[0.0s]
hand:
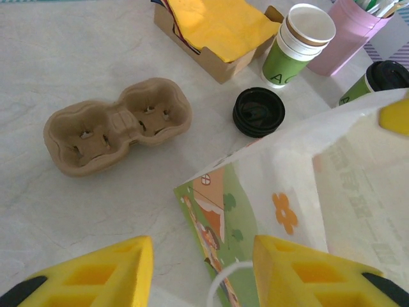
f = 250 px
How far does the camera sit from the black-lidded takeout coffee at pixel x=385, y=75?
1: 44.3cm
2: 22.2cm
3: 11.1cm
1: 44.3cm
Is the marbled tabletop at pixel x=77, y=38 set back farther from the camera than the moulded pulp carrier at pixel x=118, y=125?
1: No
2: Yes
2: Yes
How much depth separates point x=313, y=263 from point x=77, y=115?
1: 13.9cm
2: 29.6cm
2: 29.6cm
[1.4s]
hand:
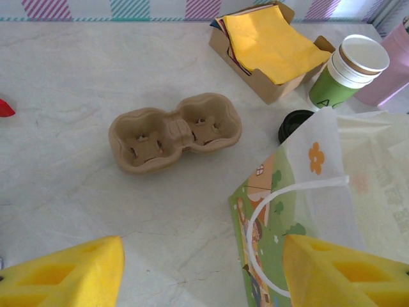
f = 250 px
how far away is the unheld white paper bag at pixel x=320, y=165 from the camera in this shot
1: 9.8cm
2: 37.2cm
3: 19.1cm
3: 19.1cm
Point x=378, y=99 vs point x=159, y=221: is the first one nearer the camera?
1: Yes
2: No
2: No
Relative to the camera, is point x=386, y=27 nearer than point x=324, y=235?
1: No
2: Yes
1: No
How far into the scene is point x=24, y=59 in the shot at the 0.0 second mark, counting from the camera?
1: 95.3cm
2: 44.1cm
2: 44.1cm
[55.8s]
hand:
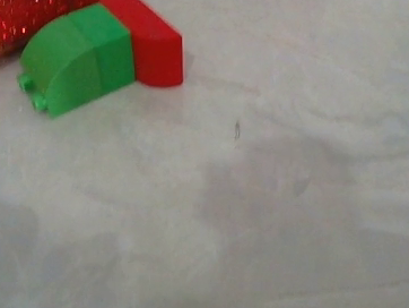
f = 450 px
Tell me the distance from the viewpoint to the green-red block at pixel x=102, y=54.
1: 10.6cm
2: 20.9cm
2: 20.9cm
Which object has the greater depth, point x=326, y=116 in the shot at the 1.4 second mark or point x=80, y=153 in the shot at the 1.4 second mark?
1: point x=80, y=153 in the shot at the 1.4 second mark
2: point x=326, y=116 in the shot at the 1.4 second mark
1: point x=80, y=153 in the shot at the 1.4 second mark
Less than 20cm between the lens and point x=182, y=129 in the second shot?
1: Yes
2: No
2: No
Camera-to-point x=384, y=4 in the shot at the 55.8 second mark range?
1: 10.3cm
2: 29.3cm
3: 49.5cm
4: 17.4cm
2: 29.3cm
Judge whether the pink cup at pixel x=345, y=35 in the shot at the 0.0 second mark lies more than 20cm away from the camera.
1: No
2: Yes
2: Yes
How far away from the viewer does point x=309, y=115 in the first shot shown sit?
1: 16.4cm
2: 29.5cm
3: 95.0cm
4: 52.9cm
4: 52.9cm
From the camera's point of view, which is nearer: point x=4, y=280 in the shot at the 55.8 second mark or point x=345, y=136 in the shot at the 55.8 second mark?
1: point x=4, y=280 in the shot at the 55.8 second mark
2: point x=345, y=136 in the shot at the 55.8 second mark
1: point x=4, y=280 in the shot at the 55.8 second mark
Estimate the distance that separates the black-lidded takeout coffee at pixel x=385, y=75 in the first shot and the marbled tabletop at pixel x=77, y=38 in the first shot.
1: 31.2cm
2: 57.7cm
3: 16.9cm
2: 57.7cm
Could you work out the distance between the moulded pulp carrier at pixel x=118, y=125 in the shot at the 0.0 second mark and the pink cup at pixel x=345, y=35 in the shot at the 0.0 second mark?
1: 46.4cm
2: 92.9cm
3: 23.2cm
1: 46.4cm
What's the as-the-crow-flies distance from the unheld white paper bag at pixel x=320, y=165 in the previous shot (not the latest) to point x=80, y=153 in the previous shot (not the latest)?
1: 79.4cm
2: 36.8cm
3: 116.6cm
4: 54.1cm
2: 36.8cm
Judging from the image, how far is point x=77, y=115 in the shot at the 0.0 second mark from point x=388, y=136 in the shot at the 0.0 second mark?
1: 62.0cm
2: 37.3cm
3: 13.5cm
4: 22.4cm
2: 37.3cm
